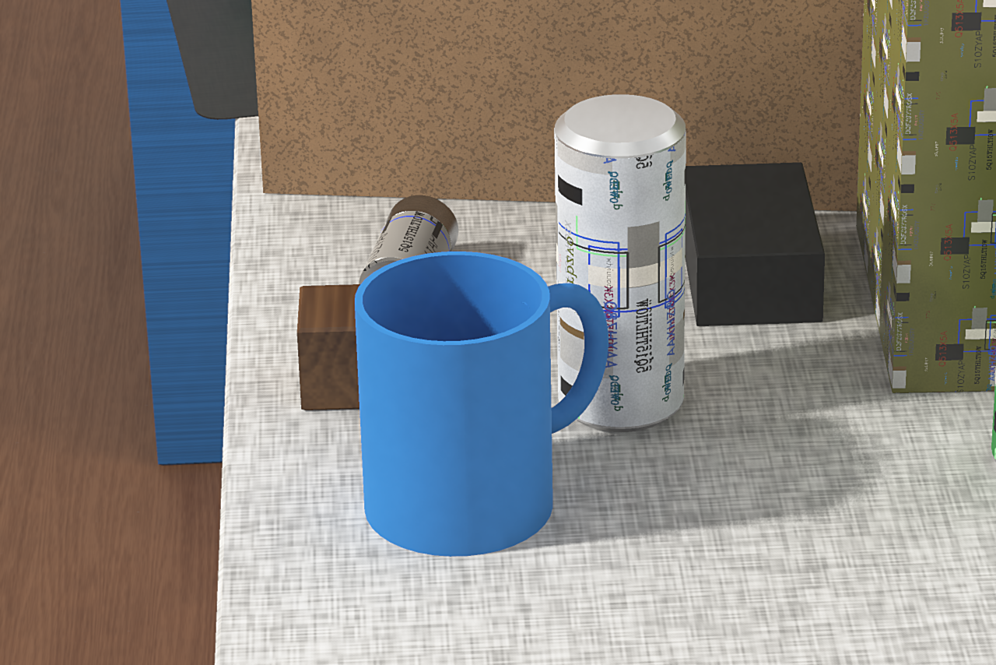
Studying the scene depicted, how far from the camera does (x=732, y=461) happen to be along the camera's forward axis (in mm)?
1389

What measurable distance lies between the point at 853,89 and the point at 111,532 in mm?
1676

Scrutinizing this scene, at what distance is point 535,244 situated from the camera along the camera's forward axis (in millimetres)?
1560

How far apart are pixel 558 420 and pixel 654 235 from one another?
0.277 ft

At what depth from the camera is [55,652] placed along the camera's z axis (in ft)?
9.672

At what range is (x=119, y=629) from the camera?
9.769 ft

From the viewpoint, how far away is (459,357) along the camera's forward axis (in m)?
1.287

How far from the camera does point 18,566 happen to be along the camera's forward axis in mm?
3070

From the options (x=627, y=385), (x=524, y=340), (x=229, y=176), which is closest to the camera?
(x=524, y=340)

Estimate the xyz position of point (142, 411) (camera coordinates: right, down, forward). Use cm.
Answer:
(-34.7, 7.7, 330.7)

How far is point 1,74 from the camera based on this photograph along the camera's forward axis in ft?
13.123

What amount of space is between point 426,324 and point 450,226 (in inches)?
6.75

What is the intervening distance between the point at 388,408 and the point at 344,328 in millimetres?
110

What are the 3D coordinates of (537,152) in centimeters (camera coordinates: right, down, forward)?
(1.8, -8.4, 158.3)

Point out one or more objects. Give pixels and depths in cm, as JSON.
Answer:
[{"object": "box", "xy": [752, 245], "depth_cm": 147.9}]

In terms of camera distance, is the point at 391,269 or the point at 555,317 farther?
the point at 555,317

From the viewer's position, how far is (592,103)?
4.520 feet

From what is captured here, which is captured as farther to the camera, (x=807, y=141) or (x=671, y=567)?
(x=807, y=141)
